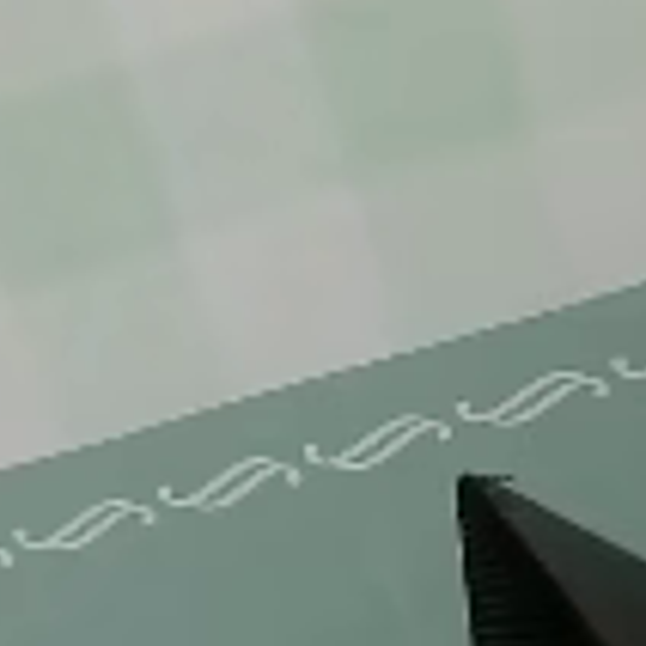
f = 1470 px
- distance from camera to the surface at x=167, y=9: 12.0 inches
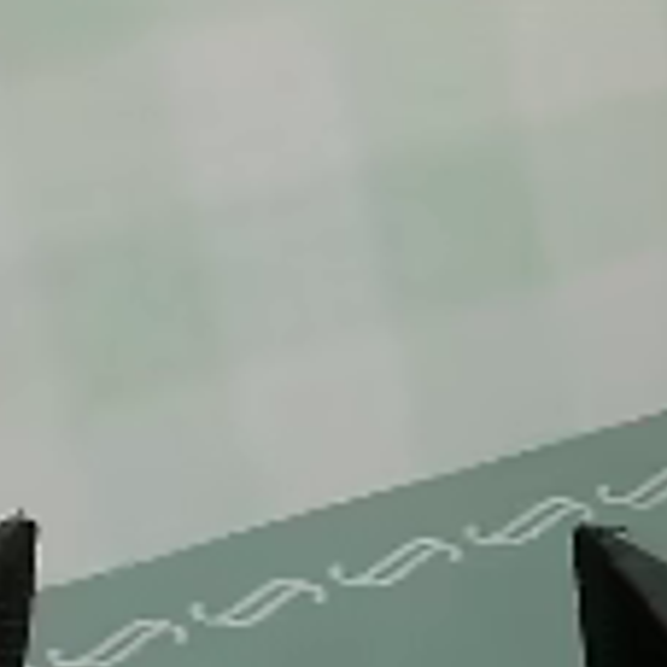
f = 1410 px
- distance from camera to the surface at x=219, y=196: 12.8 inches
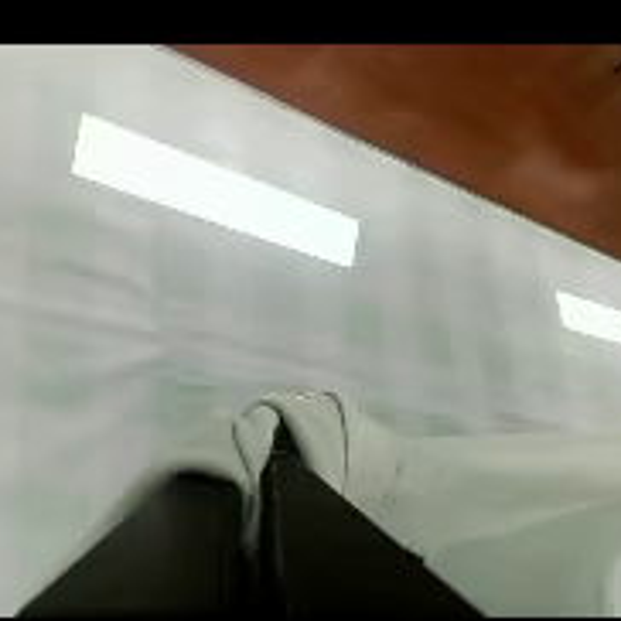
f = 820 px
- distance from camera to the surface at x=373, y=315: 24.2 inches
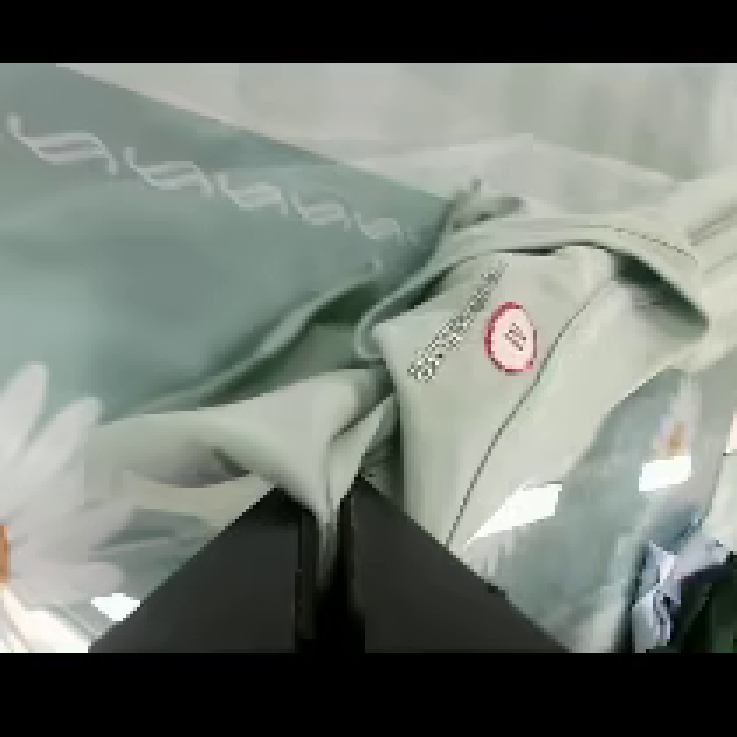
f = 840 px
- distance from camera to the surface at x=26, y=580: 9.5 inches
